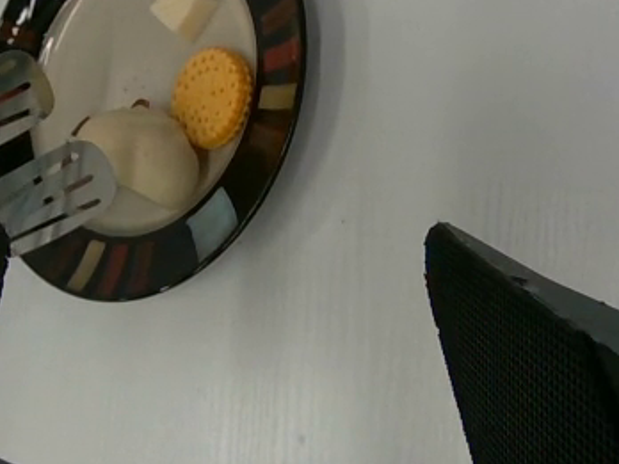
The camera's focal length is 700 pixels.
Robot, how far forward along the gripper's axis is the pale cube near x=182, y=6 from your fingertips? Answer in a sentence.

The approach depth from the fingertips to the pale cube near x=182, y=6 is about 19.4 centimetres.

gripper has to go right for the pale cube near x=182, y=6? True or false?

False.

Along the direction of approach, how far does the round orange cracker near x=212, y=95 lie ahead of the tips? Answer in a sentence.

Along the gripper's pointing direction, the round orange cracker near x=212, y=95 lies ahead of the fingertips by 14.6 centimetres.

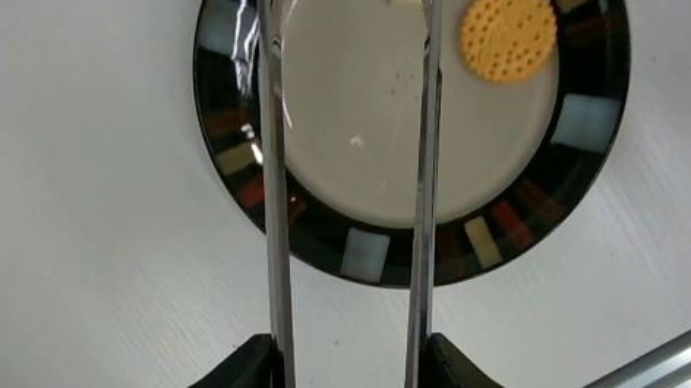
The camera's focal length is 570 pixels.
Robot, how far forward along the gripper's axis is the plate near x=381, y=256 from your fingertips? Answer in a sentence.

The approach depth from the fingertips to the plate near x=381, y=256 is about 13.3 centimetres.

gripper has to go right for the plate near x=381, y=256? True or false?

True.

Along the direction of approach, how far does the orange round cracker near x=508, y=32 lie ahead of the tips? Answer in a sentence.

Along the gripper's pointing direction, the orange round cracker near x=508, y=32 lies ahead of the fingertips by 20.0 centimetres.

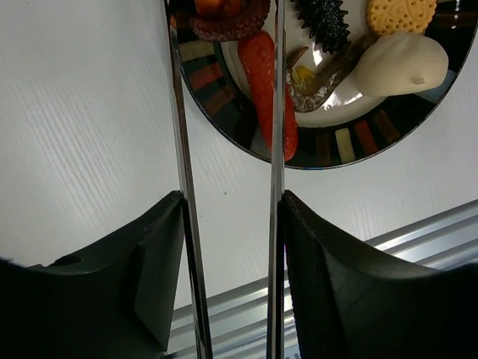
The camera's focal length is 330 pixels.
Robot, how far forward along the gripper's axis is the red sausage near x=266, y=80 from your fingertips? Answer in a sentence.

The approach depth from the fingertips to the red sausage near x=266, y=80 is about 10.7 centimetres.

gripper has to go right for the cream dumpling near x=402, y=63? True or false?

True.

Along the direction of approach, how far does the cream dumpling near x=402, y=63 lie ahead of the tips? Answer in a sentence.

Along the gripper's pointing direction, the cream dumpling near x=402, y=63 lies ahead of the fingertips by 10.0 centimetres.

